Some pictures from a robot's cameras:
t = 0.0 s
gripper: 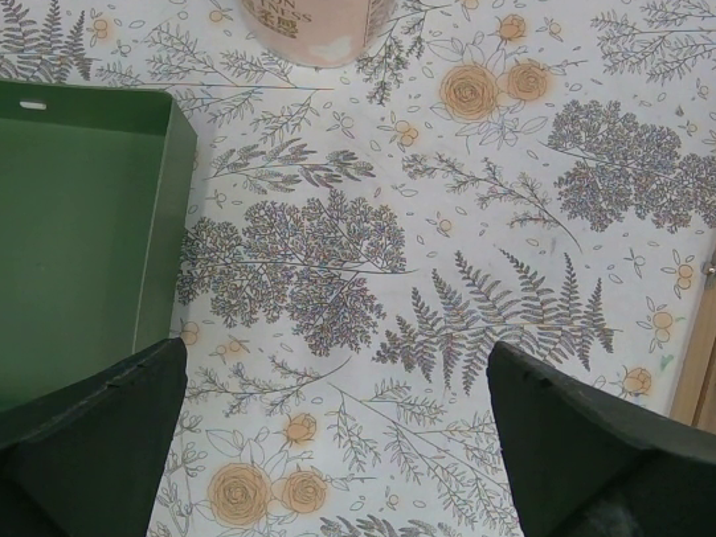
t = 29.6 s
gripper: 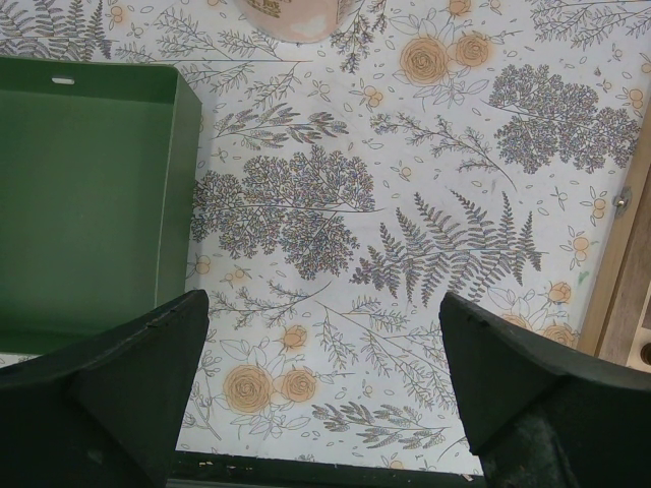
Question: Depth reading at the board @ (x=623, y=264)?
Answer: 30.2cm

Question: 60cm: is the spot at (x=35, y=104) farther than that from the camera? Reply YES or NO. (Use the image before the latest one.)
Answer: NO

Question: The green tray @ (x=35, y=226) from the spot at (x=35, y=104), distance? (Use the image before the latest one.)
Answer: 7.6cm

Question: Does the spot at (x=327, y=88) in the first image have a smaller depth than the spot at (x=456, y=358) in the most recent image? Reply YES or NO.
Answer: NO

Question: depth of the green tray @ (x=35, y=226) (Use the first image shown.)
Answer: 32.6cm

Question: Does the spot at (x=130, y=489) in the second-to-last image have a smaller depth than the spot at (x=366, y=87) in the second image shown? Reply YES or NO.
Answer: YES

